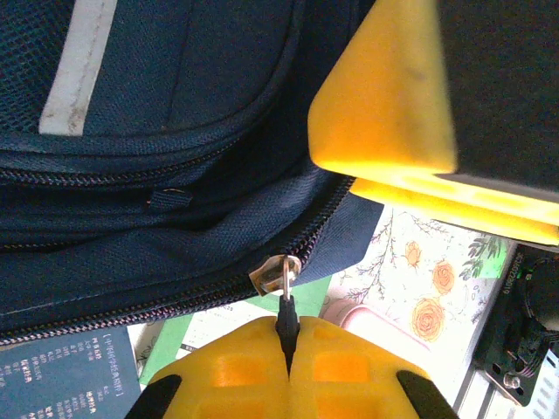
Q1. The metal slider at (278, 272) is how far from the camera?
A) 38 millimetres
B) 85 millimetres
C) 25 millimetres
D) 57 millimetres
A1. B

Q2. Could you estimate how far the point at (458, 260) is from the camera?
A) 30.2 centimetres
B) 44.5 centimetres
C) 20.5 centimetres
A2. A

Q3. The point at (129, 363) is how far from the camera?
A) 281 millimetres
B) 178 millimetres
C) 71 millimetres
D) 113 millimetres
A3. B

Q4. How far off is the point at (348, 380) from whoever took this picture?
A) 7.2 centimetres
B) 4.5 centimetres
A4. A

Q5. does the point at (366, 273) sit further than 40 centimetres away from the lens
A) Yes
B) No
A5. B

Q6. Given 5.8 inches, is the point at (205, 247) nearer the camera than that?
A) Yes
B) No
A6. A

